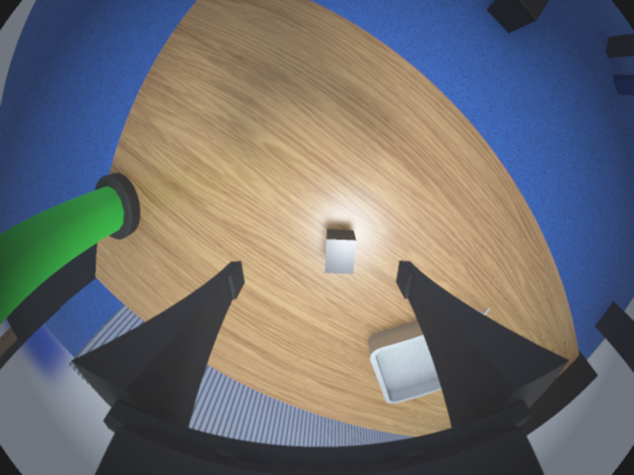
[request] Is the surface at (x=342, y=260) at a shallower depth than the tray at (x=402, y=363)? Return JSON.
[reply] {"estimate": true}
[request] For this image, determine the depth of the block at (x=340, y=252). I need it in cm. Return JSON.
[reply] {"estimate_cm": 21.9}
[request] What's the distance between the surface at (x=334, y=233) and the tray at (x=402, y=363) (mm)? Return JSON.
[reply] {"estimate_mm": 247}
